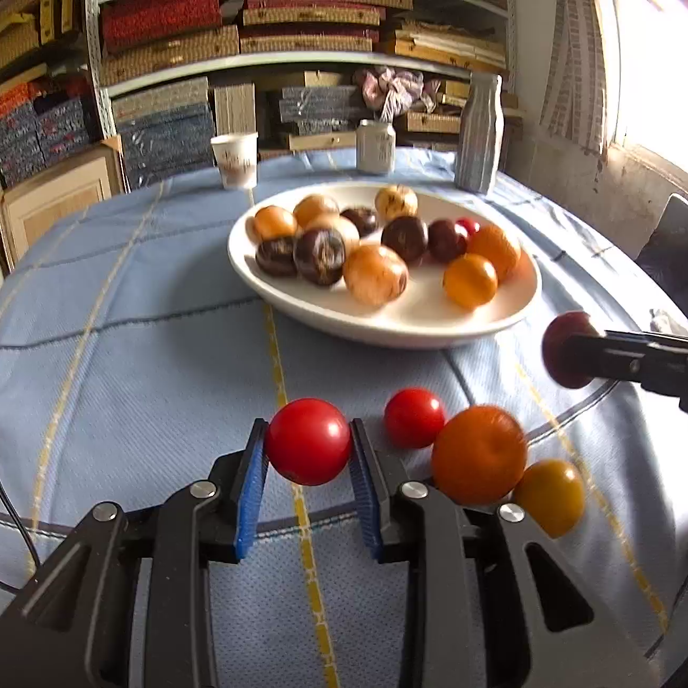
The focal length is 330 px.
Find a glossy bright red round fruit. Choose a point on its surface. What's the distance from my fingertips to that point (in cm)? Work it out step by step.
Where the fingertips would meet: at (306, 433), depth ≈ 13.1 cm
Glossy bright red round fruit: at (308, 447), depth ≈ 10.2 cm
Forward = object depth - fingertip depth = 10.2 - 13.1 = -2.9 cm
Right of the fingertips ≈ 0.1 cm
Down from the fingertips ≈ -0.3 cm
Total distance = sqrt(forward^2 + right^2 + down^2) = sqrt((-2.9)^2 + 0.1^2 + (-0.3)^2) = 2.9 cm
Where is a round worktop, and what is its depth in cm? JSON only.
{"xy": [126, 328], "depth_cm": 22.8}
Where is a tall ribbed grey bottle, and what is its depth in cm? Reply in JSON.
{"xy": [479, 138], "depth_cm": 37.4}
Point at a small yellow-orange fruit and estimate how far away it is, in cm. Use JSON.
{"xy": [549, 498], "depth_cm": 9.9}
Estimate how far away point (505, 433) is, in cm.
11.5
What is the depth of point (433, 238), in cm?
24.3
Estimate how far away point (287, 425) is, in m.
0.106
